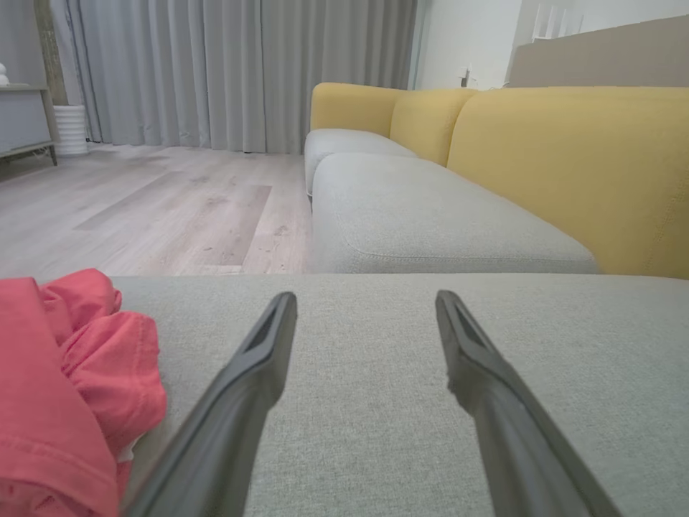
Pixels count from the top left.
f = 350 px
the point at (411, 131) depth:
210.3 cm
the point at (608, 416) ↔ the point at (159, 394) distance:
30.3 cm
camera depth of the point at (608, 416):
23.5 cm
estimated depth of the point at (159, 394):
20.0 cm
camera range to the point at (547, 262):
64.6 cm
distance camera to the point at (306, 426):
22.2 cm
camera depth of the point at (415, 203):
79.8 cm
